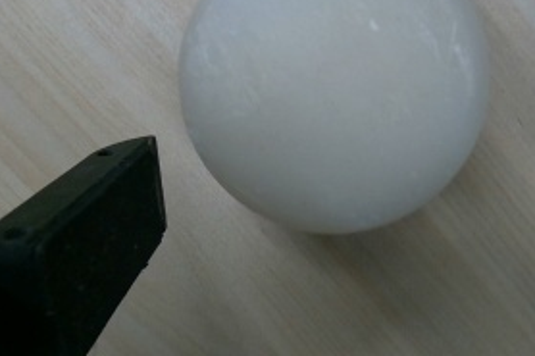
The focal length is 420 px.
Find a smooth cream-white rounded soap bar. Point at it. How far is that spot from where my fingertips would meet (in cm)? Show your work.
Where the fingertips would meet: at (361, 149), depth ≈ 11.2 cm
Smooth cream-white rounded soap bar: at (333, 64), depth ≈ 7.9 cm
Ahead = object depth − fingertip depth = 7.9 − 11.2 = -3.3 cm
Right of the fingertips ≈ -0.8 cm
Down from the fingertips ≈ -1.8 cm
Distance = √(ahead² + right² + down²) = √((-3.3)² + (-0.8)² + (-1.8)²) = 3.8 cm
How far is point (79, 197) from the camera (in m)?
0.064
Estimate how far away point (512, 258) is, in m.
0.127
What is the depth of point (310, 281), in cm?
12.9
